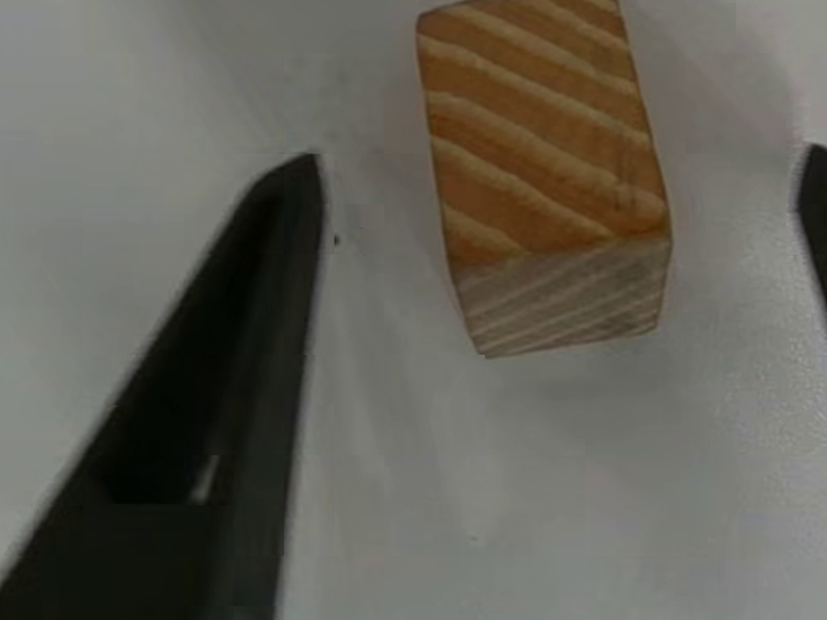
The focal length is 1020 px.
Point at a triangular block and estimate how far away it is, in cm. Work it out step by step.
Location: (543, 164)
Opposite edges: (434, 184), (656, 150)
Size in the image = √((656 - 434)² + (184 - 150)²) = 225 px
Physical size ≈ 2.5 cm
Distance from the camera = focal length × physical size / size in the image = 1020 × 2.5 / 225 = 11.3 cm
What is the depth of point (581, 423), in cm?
14.5
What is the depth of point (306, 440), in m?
0.144
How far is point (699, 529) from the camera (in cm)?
15.3
